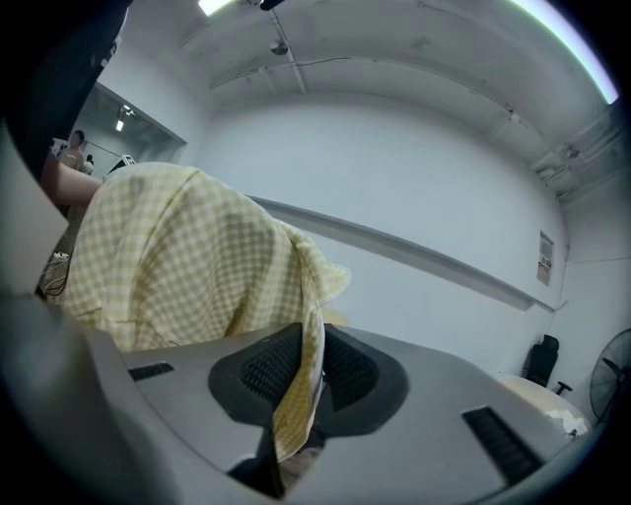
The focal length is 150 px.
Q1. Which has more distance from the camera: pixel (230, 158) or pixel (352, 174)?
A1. pixel (230, 158)

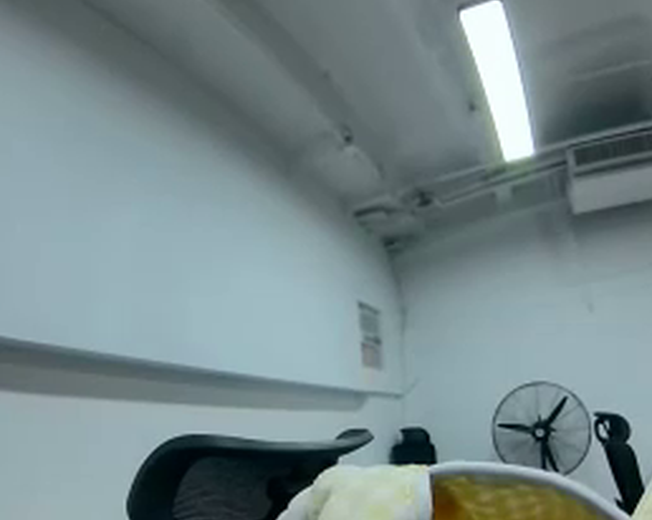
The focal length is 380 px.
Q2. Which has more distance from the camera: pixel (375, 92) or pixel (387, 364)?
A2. pixel (387, 364)

